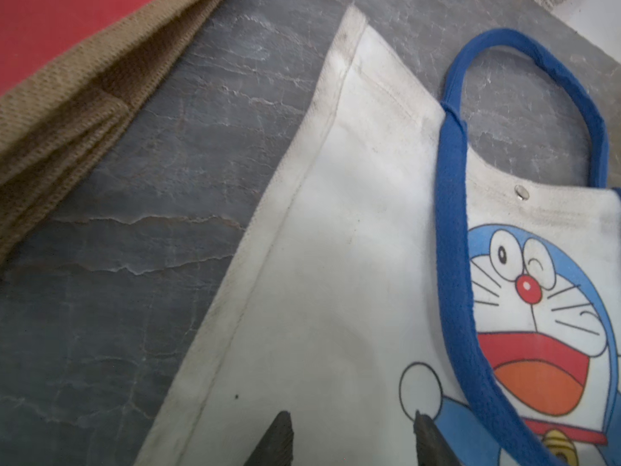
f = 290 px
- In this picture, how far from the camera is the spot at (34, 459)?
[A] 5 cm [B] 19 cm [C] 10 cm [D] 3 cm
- C
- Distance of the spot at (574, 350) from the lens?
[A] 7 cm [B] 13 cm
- B
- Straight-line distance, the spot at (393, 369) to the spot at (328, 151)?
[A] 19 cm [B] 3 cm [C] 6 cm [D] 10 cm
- D
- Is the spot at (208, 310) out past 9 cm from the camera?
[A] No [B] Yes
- B
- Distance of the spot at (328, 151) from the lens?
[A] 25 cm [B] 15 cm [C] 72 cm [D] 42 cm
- B
